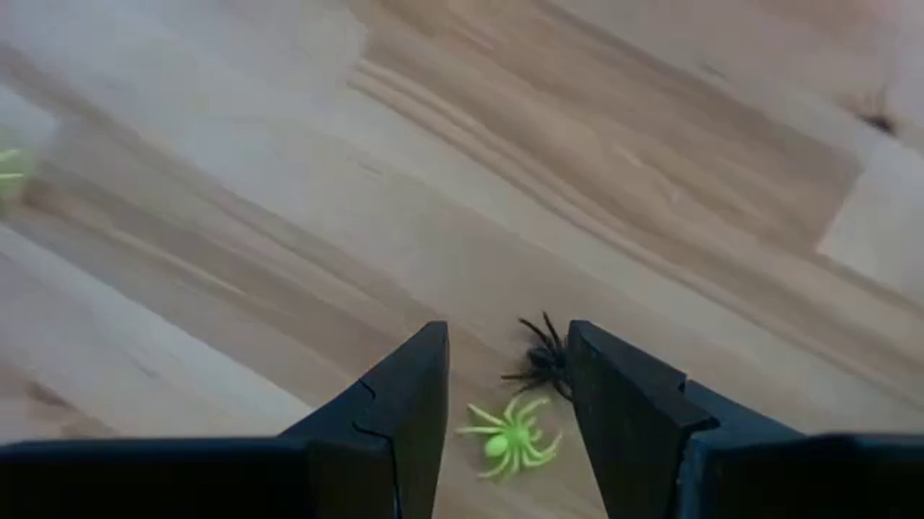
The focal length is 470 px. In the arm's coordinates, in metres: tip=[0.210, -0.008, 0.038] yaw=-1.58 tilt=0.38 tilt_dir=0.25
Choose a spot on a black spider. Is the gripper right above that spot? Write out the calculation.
Black spider: at (545, 359)
Where the gripper would land: (517, 315)
Error right in the image ≈ 0.009 m
Error up in the image ≈ -0.016 m
Image right, in the arm's axes = (cos(yaw), sin(yaw)) = (cos(-1.58), sin(-1.58)) = (-0.009, -1.000)
Image up, in the arm's axes = (-sin(yaw), cos(yaw)) = (1.000, -0.009)
Move = error right × image right + error up × image up = 0.009 × (-0.009, -1.000) + (-0.016) × (1.000, -0.009) = (-0.016, -0.009) m
New position = tip + move = (0.210, -0.008) + (-0.016, -0.009) = (0.194, -0.017) m
Distance to move = √((-0.016)² + (-0.009)²) = 0.018 m
Lined up (within 0.02 m)? 0.018 < 0.02, so yes
